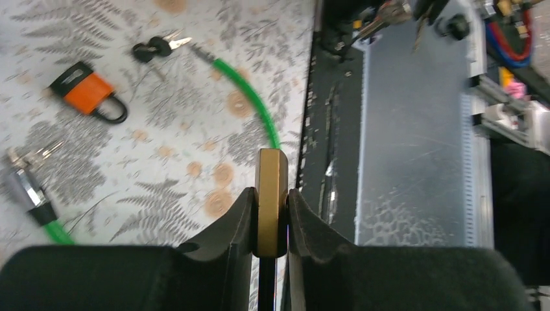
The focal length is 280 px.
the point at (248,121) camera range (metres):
0.411
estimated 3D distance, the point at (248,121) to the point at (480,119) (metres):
0.641
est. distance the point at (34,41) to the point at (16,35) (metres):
0.014
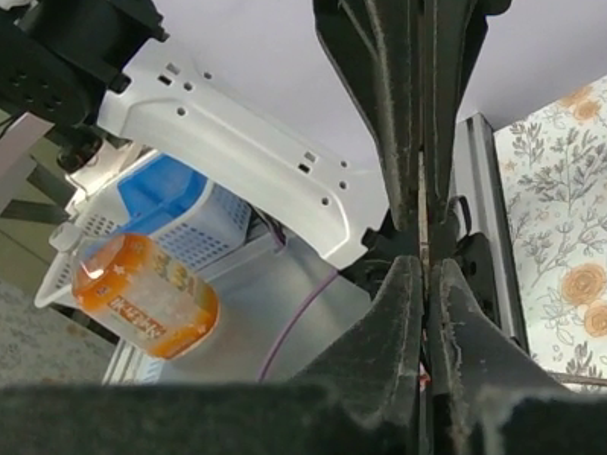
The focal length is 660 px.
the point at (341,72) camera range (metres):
0.182
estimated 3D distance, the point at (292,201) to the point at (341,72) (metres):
0.274
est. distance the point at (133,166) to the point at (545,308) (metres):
0.749
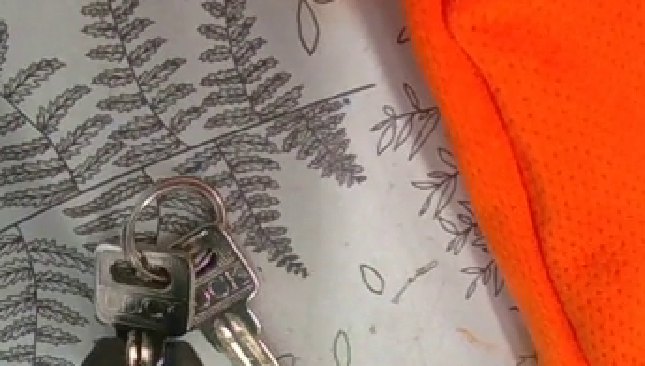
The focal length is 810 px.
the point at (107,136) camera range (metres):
0.136
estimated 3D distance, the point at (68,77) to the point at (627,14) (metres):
0.082
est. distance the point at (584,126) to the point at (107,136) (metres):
0.073
